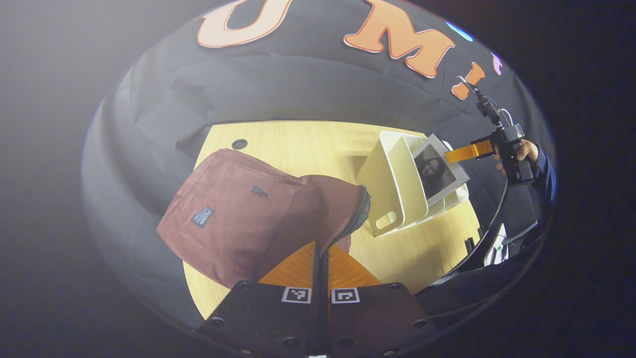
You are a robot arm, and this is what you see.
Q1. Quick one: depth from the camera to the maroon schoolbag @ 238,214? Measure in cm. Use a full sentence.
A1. The maroon schoolbag @ 238,214 sits 29.9 centimeters from the camera.

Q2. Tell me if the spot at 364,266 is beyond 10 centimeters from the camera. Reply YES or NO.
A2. YES

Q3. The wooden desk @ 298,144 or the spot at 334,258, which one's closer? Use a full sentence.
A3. When the spot at 334,258 and the wooden desk @ 298,144 are compared by distance to the camera, the closer is the spot at 334,258.

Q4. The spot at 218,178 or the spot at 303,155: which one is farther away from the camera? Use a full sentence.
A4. Between the spot at 218,178 and the spot at 303,155, the greater distance from the camera belongs to the spot at 303,155.

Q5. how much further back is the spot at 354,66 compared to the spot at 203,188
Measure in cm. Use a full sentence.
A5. Behind the spot at 203,188, at a greater camera distance, sits the spot at 354,66, by 5.5 centimeters.

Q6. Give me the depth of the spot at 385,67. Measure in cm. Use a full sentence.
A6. Relative to the camera, the spot at 385,67 sits at a depth of 33.2 centimeters.

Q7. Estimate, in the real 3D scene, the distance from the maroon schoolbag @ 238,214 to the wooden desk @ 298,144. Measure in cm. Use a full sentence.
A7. The straight-line distance between the maroon schoolbag @ 238,214 and the wooden desk @ 298,144 is 34.5 centimeters.

